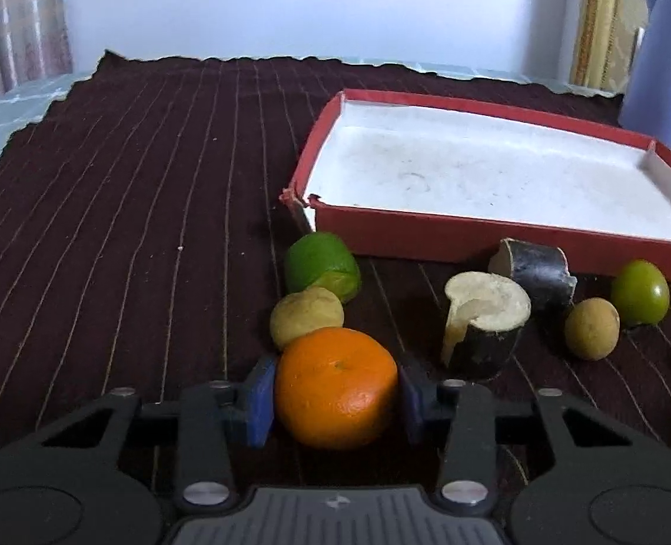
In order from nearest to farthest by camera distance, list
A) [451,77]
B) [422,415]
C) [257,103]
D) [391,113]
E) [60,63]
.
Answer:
[422,415] → [391,113] → [257,103] → [451,77] → [60,63]

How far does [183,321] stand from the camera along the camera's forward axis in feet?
0.62

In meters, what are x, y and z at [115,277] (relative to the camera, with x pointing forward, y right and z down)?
(0.210, -0.115, 0.003)

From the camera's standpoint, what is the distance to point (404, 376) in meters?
0.13

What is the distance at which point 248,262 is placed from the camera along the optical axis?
22.6cm

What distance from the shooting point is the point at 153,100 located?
0.45 m

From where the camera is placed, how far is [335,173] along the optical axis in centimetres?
29.9

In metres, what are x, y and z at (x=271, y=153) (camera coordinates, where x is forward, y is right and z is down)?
(0.333, -0.050, -0.093)

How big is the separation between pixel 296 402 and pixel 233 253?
0.402 feet

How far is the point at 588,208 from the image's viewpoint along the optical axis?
28.3 cm

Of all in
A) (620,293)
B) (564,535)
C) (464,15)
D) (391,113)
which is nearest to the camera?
(564,535)

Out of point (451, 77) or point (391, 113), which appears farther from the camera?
point (451, 77)

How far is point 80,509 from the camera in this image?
51 millimetres

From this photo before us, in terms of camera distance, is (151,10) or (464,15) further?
(151,10)

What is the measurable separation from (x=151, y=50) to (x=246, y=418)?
1073 millimetres

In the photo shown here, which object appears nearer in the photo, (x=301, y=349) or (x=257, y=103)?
(x=301, y=349)

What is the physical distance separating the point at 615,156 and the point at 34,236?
487 mm

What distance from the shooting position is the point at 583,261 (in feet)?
0.70

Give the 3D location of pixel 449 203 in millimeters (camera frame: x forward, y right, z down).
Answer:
(278, 74, -44)

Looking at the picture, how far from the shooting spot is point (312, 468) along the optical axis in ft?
0.45

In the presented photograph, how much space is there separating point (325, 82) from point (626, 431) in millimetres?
504

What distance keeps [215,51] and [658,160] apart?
91.1 centimetres

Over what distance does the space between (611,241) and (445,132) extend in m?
0.20
